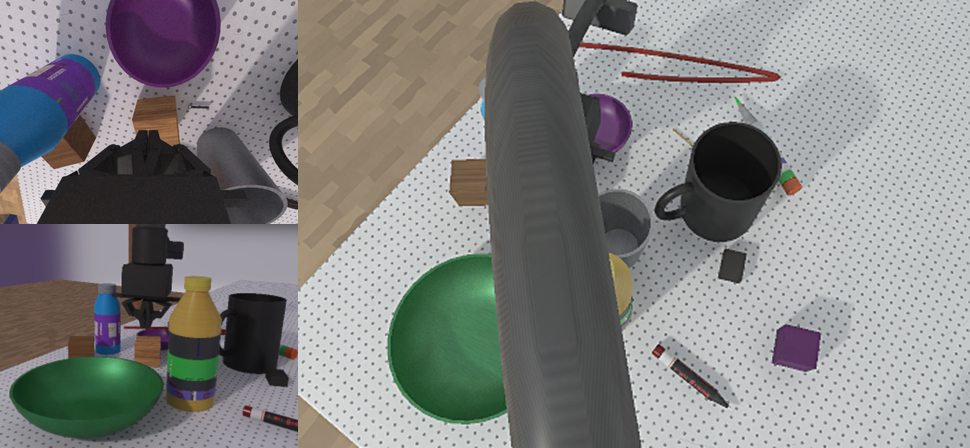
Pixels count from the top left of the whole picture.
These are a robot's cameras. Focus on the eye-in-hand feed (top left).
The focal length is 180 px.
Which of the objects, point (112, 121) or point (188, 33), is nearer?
point (188, 33)

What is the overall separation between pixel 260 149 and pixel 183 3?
7.37 inches

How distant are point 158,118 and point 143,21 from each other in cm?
7.9

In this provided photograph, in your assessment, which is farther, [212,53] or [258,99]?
[258,99]

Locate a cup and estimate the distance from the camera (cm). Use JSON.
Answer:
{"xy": [241, 174], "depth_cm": 13.1}

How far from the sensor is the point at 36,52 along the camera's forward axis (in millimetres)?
167

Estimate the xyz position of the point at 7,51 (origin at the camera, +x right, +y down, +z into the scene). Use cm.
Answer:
(-13.0, -5.5, 16.9)

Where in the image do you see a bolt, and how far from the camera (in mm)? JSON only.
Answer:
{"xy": [198, 106], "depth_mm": 181}

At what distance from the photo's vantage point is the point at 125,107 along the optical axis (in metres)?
0.19

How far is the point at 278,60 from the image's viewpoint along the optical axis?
15.1 cm

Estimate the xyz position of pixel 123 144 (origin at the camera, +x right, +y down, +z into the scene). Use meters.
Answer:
(-0.032, 0.040, 0.221)

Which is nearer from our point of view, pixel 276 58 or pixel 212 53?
pixel 212 53

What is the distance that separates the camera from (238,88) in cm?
16.9

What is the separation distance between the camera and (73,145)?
179 millimetres

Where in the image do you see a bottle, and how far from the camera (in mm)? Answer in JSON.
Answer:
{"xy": [23, 124], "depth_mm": 93}

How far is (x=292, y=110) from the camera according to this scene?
0.15 metres

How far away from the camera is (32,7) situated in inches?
5.80

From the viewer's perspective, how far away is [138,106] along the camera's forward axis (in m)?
0.17

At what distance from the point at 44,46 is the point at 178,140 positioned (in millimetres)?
148

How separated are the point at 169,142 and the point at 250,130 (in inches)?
4.07

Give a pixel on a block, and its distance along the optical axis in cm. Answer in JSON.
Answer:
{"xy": [157, 117], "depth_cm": 14.9}

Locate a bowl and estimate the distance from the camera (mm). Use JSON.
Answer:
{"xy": [163, 38], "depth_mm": 147}
